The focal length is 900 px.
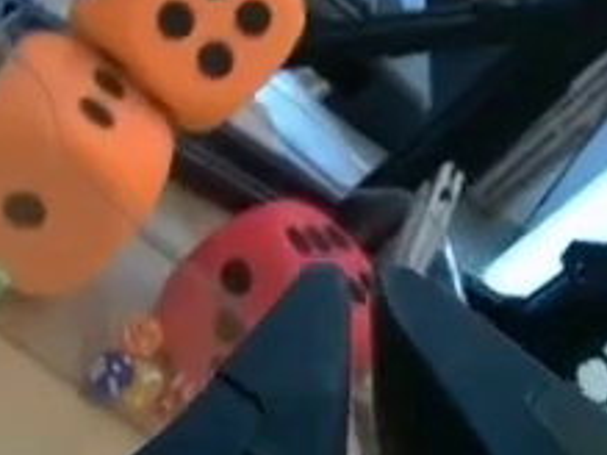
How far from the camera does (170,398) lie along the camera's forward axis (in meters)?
0.404

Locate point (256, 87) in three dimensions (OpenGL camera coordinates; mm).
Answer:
(-22, 64, -406)

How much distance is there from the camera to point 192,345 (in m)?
0.408

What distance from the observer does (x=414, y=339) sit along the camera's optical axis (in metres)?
0.086

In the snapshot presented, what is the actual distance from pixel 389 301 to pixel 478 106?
49.1cm

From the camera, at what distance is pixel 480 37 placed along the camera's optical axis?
52.6cm

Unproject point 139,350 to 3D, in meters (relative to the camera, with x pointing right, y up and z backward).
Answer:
(-0.072, -0.053, -0.397)

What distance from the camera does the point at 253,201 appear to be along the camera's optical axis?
1.902 ft

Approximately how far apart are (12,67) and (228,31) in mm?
97

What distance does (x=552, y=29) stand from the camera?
532 millimetres

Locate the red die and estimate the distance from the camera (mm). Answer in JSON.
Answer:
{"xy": [234, 281], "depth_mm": 419}

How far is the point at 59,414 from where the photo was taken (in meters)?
0.368

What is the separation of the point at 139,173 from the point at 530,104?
11.27 inches

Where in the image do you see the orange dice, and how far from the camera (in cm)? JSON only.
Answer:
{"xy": [117, 92], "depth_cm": 38.3}

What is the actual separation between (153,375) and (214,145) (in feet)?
0.696

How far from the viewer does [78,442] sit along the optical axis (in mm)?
365
